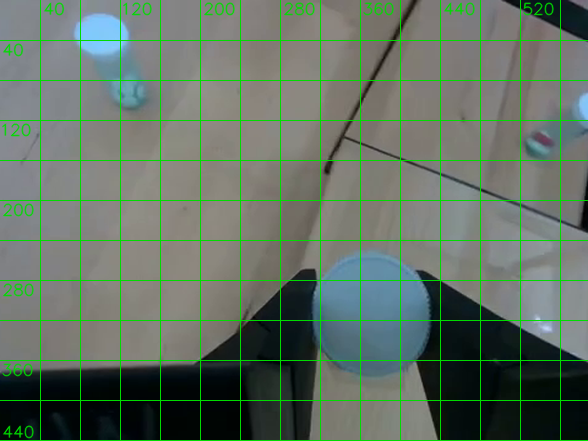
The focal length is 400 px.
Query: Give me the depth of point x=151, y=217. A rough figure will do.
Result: 0.27 m
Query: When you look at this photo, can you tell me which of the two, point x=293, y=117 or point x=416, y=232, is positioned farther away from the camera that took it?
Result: point x=293, y=117
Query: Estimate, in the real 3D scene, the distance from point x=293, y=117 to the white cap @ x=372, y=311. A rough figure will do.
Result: 0.24 m
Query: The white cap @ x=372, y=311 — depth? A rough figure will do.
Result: 0.09 m
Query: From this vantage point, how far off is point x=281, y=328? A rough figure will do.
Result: 0.07 m
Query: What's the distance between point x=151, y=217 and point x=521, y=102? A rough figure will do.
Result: 0.32 m
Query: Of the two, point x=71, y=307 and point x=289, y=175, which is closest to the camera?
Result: point x=71, y=307
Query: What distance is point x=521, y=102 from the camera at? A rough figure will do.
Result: 0.34 m
